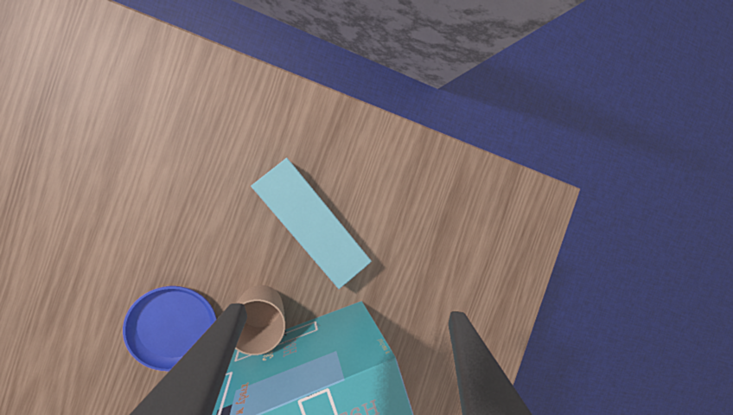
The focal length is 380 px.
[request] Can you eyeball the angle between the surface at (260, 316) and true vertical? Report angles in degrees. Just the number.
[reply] 90
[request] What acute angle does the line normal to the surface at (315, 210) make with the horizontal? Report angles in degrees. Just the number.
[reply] 90
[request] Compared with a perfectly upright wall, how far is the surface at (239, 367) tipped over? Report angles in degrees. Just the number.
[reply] 0
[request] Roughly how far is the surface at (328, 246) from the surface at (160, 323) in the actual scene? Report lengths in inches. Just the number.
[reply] 7
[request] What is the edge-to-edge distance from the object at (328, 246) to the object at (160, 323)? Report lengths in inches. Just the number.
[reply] 4
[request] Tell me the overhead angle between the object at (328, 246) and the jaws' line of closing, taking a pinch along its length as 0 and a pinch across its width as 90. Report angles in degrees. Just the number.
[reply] 50
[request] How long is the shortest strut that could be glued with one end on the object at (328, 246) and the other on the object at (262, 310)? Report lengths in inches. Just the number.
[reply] 2
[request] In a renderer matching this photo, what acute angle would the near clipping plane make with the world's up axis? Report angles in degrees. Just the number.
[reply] 77
